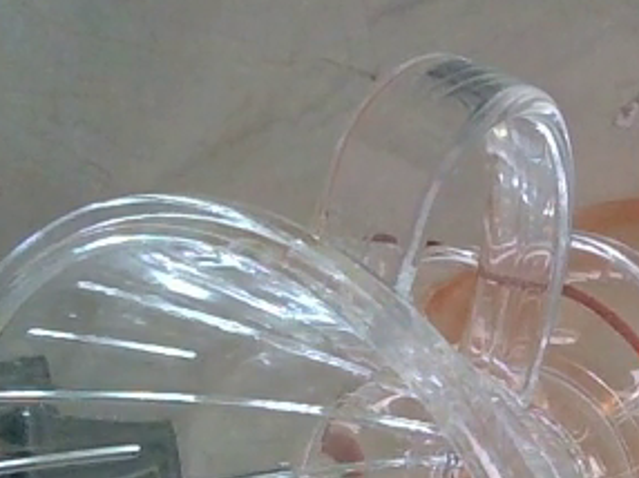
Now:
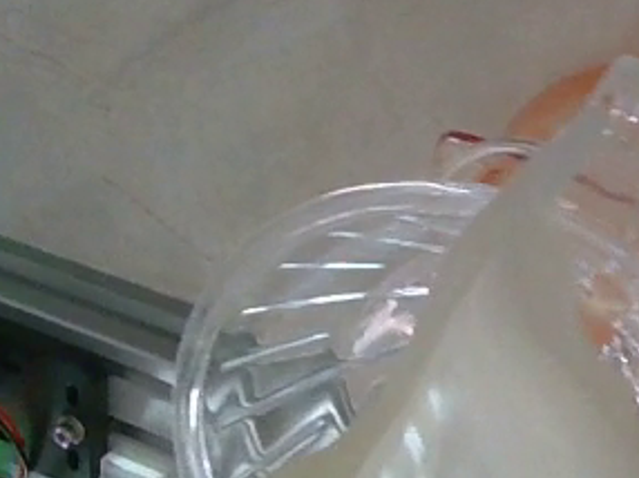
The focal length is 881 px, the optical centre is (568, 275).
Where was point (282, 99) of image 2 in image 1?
[298, 226]
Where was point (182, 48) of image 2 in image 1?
[216, 167]
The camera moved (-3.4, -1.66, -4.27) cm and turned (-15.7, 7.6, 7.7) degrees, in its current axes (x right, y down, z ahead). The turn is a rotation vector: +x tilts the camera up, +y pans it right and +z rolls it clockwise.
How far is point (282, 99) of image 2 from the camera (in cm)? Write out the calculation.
Match in image 1: (298, 226)
Lens distortion: small
Without the rotation = (298, 226) rotated by (15.7, -7.6, -7.7) degrees = (124, 15)
Disparity in x = 124 - 282 = -158 px
Pixels from centre = 124 - 568 = -444 px
Depth = (focal length * move right - pixels from centre * move ahead) / disparity = (881 * (-3.4) - (-444) * (-4.27)) / (-158) = (-2995.4 - 1895.88) / (-158) = -4891.28 / (-158) = 31.0 cm
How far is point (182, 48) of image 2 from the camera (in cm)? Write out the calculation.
Match in image 1: (216, 167)
Lens distortion: small
Without the rotation = (216, 167) rotated by (15.7, -7.6, -7.7) degrees = (9, -44)
Disparity in x = 9 - 182 = -173 px
Pixels from centre = 9 - 568 = -559 px
Depth = (focal length * move right - pixels from centre * move ahead) / disparity = (881 * (-3.4) - (-559) * (-4.27)) / (-173) = (-2995.4 - 2386.93) / (-173) = -5382.33 / (-173) = 31.1 cm
